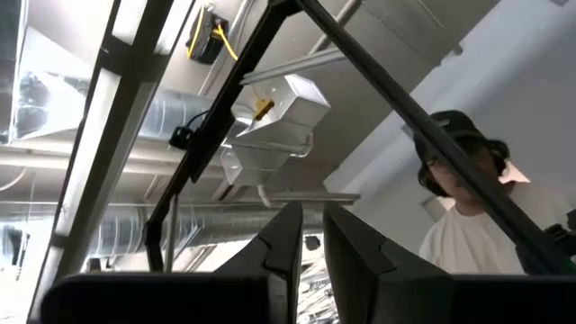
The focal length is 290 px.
Tell me if the surface at (377, 50) is farther away than the surface at (110, 233). (Y/N)
Answer:
Y
Could you estimate how far the surface at (74, 179) is from the camera? Tell me briefly.
Answer:
It's roughly 4.5ft from the lens.
Depth-wise, the surface at (307, 120) or the surface at (557, 116): which comes first? Tell me briefly.
Answer:
The surface at (307, 120) is the nearer one.
Estimate the distance that separates the surface at (307, 120) and the surface at (531, 48). Tell me briefly.
Answer:
Somewhere around 8.4ft.
Would the surface at (274, 166) be more than 4.5ft from the camera in this shot? (Y/N)
Answer:
Y
